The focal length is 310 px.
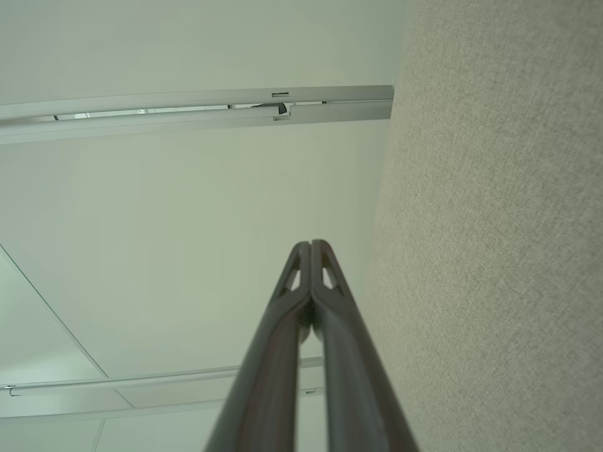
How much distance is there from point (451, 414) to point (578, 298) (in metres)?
0.181

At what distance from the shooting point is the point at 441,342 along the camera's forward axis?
0.280m

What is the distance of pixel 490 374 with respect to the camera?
0.213 metres

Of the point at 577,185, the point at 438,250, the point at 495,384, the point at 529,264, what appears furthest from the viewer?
the point at 438,250

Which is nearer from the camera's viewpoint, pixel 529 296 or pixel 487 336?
pixel 529 296

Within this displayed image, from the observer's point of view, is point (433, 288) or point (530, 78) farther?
point (433, 288)

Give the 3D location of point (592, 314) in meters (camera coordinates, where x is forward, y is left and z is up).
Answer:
(0.138, -0.134, -0.041)

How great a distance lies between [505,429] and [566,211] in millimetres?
150

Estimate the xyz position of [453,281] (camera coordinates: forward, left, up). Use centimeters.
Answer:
(25.5, -12.5, -4.6)

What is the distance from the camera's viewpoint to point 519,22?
173 millimetres

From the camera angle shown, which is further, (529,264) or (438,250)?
(438,250)

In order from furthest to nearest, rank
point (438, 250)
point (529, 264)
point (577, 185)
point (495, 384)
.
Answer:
point (438, 250)
point (495, 384)
point (529, 264)
point (577, 185)

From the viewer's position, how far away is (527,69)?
169mm

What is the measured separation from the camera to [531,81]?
167mm

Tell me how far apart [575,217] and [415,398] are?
28.5 centimetres

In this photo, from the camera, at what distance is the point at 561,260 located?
0.503ft

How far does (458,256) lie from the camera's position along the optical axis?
246 mm

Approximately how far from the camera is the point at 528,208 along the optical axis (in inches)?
6.81

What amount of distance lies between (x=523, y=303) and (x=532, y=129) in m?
0.100

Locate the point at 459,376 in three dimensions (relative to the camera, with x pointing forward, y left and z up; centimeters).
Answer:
(25.2, -13.0, -12.3)

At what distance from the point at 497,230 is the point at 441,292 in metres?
0.094

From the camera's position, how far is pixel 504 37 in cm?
18.6

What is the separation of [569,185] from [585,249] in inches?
1.24
